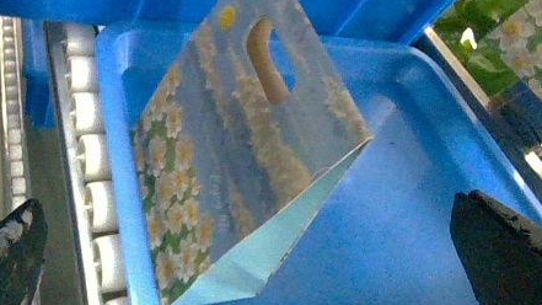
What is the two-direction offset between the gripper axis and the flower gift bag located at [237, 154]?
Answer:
right by 0.3 centimetres, down by 6.5 centimetres
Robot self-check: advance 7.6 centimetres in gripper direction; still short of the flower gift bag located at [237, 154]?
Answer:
yes
